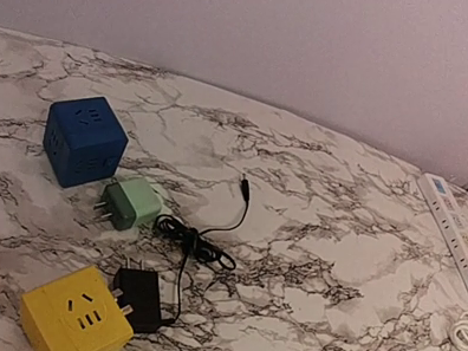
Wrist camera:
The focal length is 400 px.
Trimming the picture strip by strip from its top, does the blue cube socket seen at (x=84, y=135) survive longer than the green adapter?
no
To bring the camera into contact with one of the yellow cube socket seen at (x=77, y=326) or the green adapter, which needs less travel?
the yellow cube socket
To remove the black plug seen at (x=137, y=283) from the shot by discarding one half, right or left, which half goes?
left
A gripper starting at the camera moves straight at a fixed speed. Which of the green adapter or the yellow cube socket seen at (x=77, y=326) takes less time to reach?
the yellow cube socket
